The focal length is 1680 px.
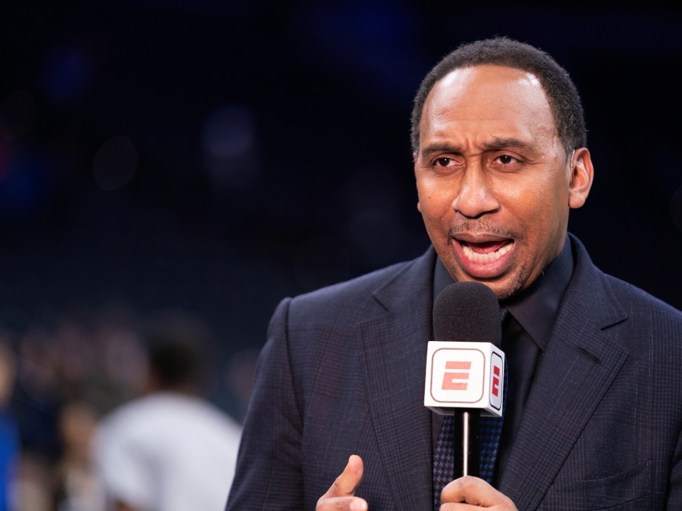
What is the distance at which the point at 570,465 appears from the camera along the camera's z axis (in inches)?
131

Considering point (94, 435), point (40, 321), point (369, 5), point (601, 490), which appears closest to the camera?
point (601, 490)

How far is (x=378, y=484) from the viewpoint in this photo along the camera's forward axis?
3488 mm

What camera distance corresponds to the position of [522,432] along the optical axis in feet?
11.1

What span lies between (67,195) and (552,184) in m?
21.0

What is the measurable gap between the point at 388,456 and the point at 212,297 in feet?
72.2

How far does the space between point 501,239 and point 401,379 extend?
407 mm

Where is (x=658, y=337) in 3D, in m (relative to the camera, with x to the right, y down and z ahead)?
(0.69, 0.18, 3.66)

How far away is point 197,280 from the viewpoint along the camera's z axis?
25.3 metres

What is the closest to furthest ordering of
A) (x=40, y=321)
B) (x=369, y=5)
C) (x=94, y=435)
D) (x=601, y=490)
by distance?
(x=601, y=490) → (x=94, y=435) → (x=369, y=5) → (x=40, y=321)

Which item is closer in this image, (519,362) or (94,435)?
(519,362)

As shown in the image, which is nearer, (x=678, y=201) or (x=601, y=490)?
(x=601, y=490)

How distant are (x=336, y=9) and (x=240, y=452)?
1312cm

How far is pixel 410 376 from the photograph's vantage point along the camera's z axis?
12.2 feet

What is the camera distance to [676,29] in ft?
37.4

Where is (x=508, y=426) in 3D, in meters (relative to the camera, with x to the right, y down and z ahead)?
(0.35, 0.36, 3.54)

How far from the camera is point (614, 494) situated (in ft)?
10.9

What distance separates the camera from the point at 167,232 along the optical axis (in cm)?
2523

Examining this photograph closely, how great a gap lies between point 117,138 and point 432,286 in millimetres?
19968

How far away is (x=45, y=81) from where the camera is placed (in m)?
21.5

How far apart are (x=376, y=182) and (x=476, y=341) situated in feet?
62.3

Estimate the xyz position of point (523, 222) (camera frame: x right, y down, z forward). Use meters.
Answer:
(0.39, -0.07, 3.54)

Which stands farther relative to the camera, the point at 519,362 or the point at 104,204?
the point at 104,204
